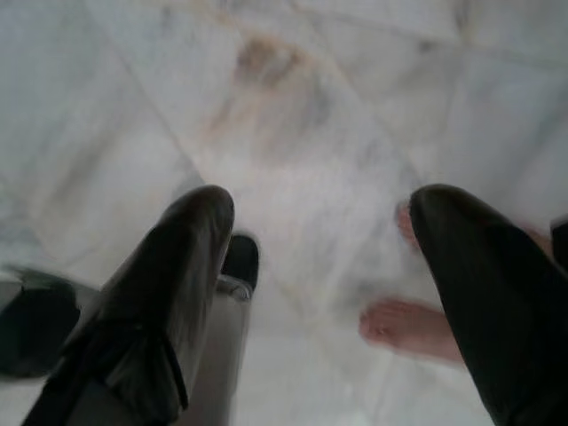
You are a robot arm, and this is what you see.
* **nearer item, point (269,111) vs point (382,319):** Point (382,319).
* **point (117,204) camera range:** 0.685 m.
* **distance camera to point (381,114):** 0.658 m.
